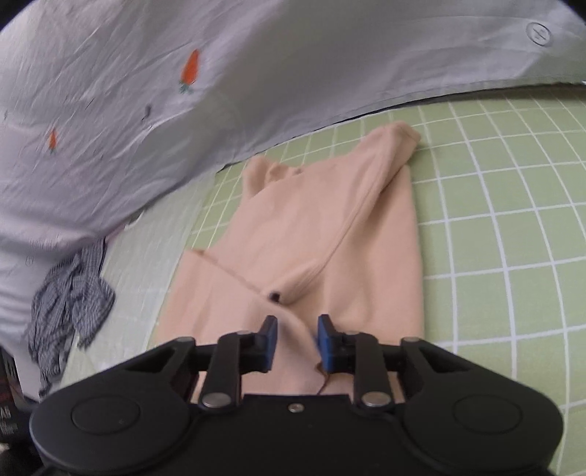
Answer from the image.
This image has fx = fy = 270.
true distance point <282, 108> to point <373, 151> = 19.4 cm
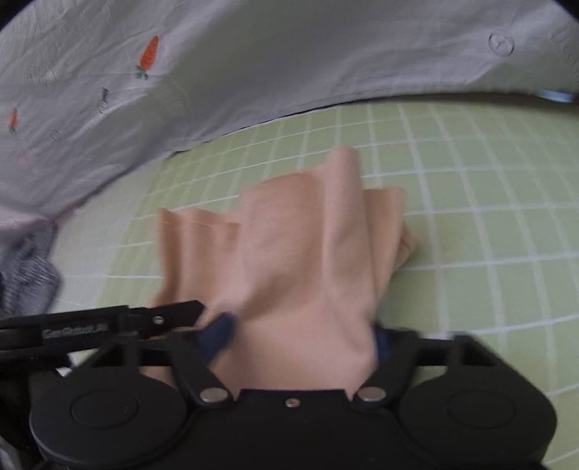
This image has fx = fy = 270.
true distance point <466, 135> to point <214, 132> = 34.1 cm
